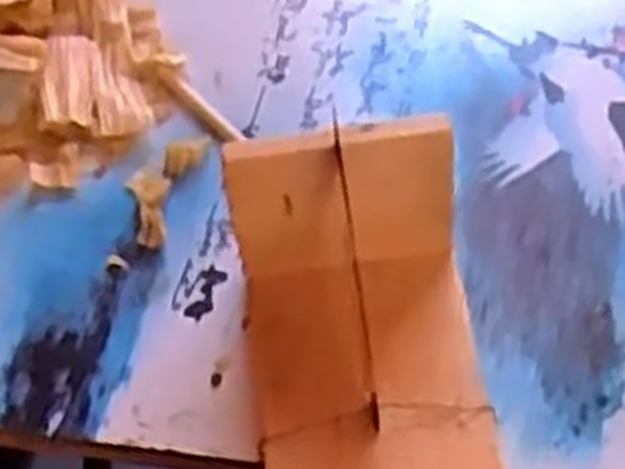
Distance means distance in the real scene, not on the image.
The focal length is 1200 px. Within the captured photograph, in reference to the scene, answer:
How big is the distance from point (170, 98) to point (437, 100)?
0.107m

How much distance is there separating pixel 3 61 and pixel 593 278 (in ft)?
0.804

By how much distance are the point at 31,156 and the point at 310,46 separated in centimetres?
12.3

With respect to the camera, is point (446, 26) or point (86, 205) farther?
point (446, 26)

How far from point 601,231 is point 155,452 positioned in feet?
0.580

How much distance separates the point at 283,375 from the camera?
393 mm

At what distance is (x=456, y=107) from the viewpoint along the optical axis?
0.478m

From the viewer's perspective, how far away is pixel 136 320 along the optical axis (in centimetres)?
42.5

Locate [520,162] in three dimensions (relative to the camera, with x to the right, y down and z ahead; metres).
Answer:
(0.079, -0.027, 0.455)

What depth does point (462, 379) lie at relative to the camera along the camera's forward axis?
0.388 metres

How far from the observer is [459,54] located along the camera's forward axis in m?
0.497

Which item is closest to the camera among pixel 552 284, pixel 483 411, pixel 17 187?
pixel 483 411

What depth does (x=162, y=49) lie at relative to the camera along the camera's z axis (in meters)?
0.503

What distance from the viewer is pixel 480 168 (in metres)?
0.455

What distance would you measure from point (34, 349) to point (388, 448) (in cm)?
13.1

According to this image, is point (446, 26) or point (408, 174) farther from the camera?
point (446, 26)

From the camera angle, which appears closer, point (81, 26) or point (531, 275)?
point (531, 275)

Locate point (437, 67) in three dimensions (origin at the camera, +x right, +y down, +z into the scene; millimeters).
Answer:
(51, -68, 493)

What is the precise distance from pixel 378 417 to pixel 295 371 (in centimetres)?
3.3

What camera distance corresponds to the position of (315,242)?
39.8 cm

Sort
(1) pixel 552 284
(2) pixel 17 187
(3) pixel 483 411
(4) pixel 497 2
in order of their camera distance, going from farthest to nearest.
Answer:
(4) pixel 497 2, (2) pixel 17 187, (1) pixel 552 284, (3) pixel 483 411

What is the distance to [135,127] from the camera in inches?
18.83

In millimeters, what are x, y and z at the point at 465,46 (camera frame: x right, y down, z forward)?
(64, -78, 500)
